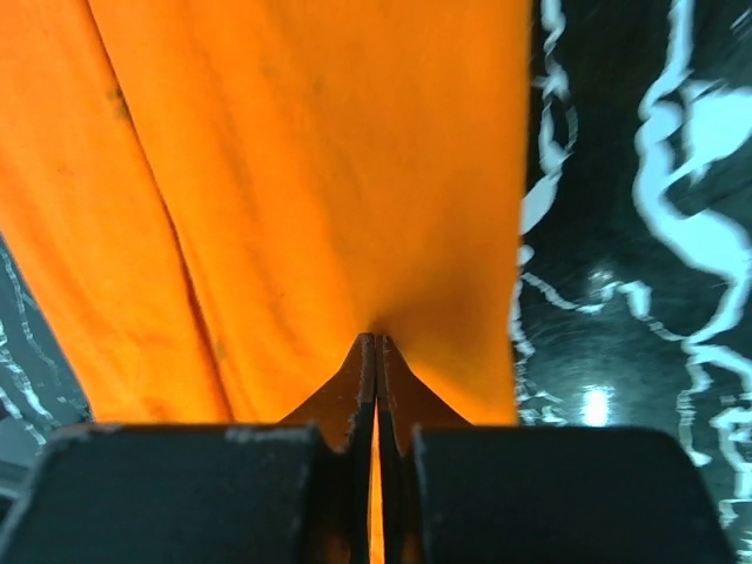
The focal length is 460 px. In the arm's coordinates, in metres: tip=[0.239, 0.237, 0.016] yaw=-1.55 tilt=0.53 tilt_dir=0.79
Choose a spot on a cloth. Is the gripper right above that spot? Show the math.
Cloth: pixel (306, 165)
Where the gripper would land: (380, 339)
Gap right in the image ≈ -0.022 m
Gap up in the image ≈ 0.056 m
Image right, in the arm's axes = (cos(yaw), sin(yaw)) = (cos(-1.55), sin(-1.55)) = (0.021, -1.000)
Image up, in the arm's axes = (-sin(yaw), cos(yaw)) = (1.000, 0.021)
Move = gap right × image right + gap up × image up = -0.022 × (0.021, -1.000) + 0.056 × (1.000, 0.021) = (0.056, 0.023) m
New position = tip + move = (0.239, 0.237) + (0.056, 0.023) = (0.295, 0.260) m
Length of the move = √(0.056² + 0.023²) = 0.061 m
Lined up (within 0.02 m)? 0.061 ≥ 0.02, so no
